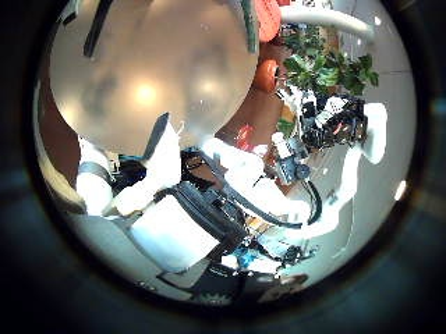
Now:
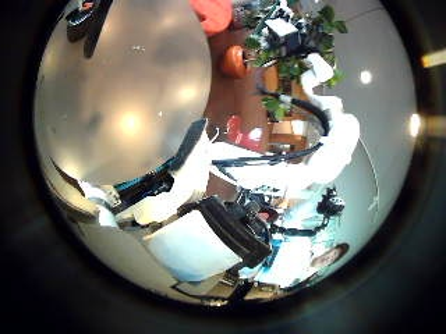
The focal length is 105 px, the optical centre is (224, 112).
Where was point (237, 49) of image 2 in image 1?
[272, 64]
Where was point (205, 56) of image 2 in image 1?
[254, 63]
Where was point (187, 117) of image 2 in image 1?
[222, 115]
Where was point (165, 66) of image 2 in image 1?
[221, 59]
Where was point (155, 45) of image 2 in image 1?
[219, 34]
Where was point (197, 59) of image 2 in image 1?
[247, 63]
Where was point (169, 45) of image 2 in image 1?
[230, 40]
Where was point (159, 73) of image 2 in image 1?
[215, 63]
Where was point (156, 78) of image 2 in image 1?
[211, 68]
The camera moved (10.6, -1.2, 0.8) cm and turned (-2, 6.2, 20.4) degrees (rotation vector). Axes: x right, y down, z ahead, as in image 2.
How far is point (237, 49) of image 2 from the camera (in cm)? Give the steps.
In image 1: (272, 64)
Lens distortion: too large to triangulate
Depth: about 170.7 cm
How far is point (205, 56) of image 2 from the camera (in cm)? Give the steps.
In image 1: (254, 63)
Lens distortion: too large to triangulate
Depth: about 55.4 cm
